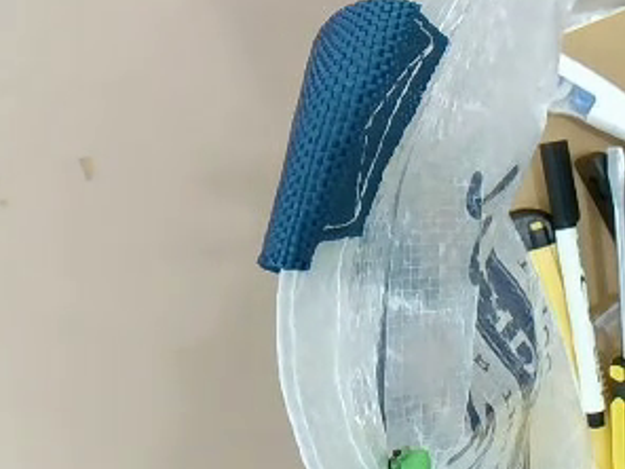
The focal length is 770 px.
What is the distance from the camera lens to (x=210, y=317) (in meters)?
0.389

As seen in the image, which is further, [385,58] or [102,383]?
[102,383]

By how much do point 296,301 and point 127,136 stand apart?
0.953ft

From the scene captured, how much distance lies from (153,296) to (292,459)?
11.1 centimetres

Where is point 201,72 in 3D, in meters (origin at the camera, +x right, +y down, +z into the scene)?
(-0.057, -0.082, 0.382)

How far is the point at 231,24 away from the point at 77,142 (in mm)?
101

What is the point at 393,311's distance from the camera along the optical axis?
0.141m

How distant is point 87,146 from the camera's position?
393 millimetres

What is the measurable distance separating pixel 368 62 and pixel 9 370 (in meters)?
0.359

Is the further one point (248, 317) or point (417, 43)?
point (248, 317)

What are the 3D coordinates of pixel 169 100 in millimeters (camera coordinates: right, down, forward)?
(-73, -69, 385)

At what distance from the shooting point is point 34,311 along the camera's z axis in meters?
0.402

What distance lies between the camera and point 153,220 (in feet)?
1.279

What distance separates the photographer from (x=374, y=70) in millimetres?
112

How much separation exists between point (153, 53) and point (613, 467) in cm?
31.4

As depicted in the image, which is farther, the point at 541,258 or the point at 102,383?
the point at 102,383

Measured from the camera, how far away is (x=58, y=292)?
1.311 ft

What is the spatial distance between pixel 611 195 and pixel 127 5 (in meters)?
0.260

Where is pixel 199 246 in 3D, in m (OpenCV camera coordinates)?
(-0.058, 0.005, 0.388)

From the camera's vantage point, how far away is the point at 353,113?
4.46 inches

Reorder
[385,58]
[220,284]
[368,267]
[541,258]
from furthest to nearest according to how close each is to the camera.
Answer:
[220,284] > [541,258] > [368,267] > [385,58]

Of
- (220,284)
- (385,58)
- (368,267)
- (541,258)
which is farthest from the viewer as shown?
(220,284)

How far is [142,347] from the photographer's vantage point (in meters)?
0.395
